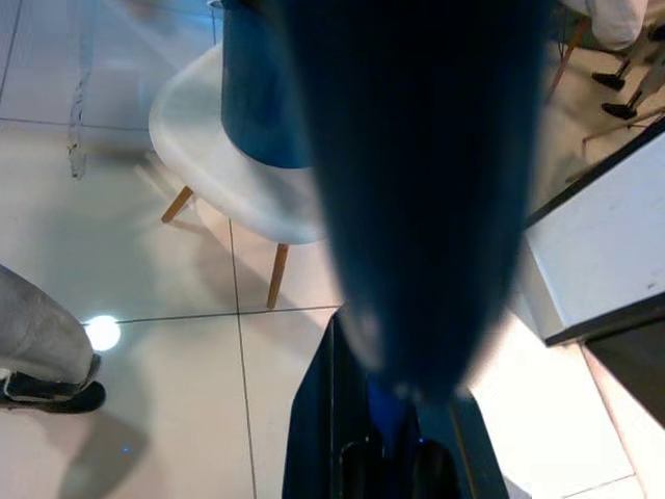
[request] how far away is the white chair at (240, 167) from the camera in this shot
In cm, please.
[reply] About 77.8 cm
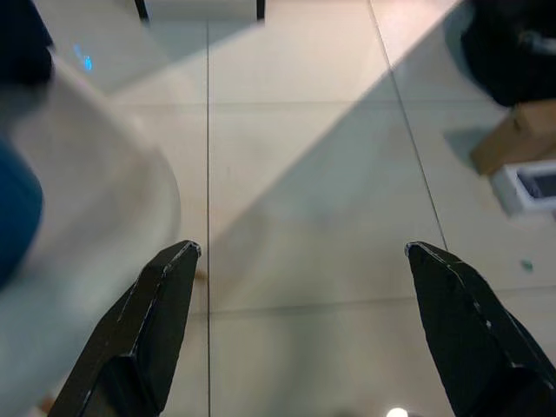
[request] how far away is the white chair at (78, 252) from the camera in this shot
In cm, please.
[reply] About 39.6 cm
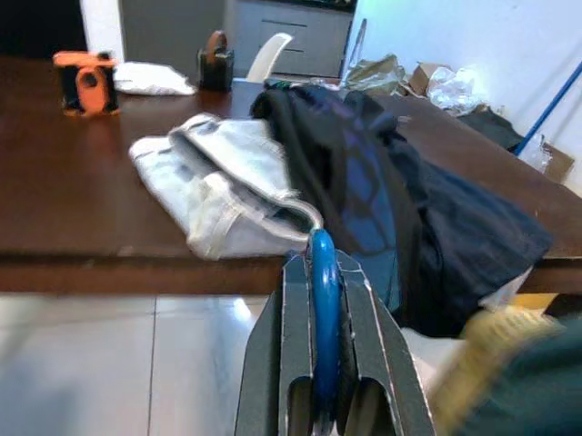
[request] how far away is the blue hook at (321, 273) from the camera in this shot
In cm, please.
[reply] About 8.8 cm
